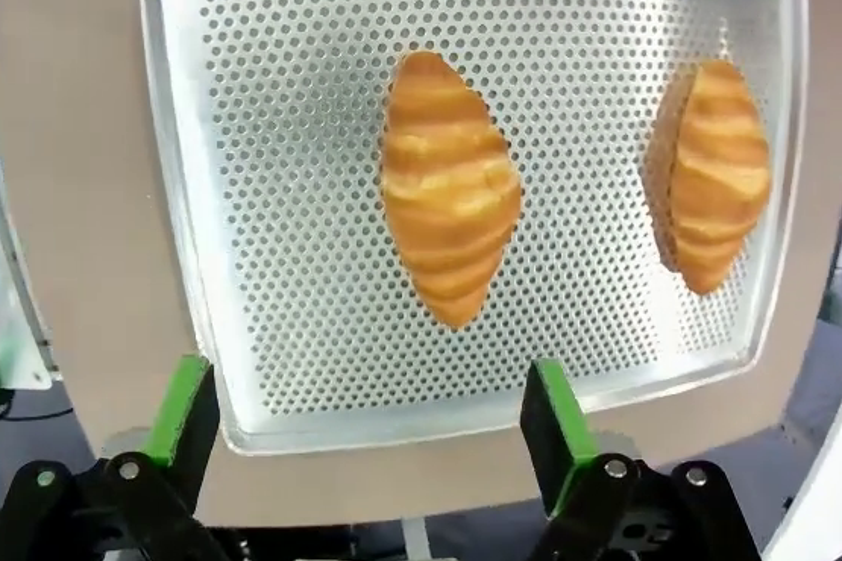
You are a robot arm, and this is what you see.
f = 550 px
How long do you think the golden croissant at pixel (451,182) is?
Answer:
12.9 cm or so.
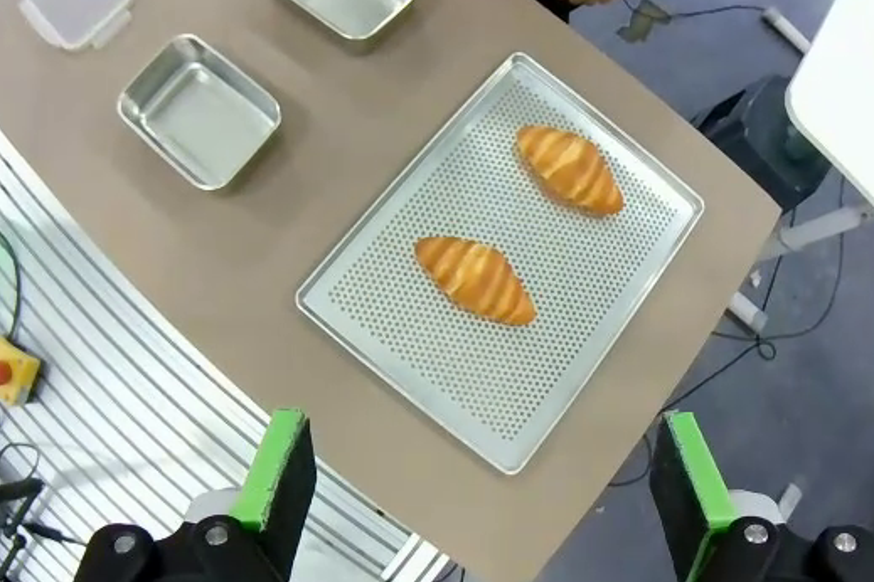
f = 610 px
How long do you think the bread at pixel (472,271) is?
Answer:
13.8 cm or so.
